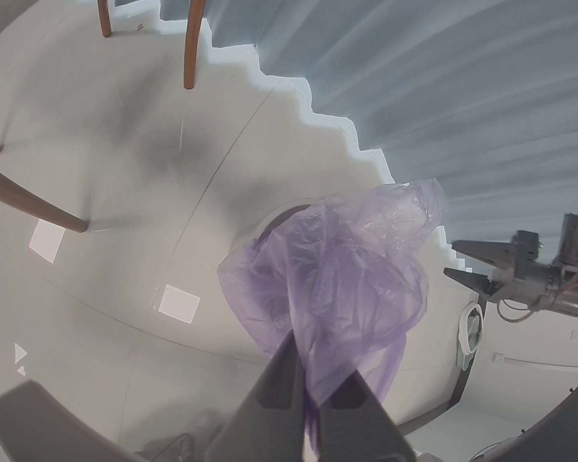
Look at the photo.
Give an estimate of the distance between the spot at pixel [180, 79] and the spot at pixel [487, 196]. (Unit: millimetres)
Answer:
1028 mm
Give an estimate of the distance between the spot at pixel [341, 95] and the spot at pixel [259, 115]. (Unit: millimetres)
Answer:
235 mm
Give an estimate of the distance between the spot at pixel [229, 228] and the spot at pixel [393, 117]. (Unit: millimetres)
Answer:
557 mm
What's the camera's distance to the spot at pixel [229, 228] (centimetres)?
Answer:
47.8 cm
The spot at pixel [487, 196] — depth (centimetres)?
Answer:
51.6 cm
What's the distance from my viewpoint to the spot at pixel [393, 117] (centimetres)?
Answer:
50.3 cm
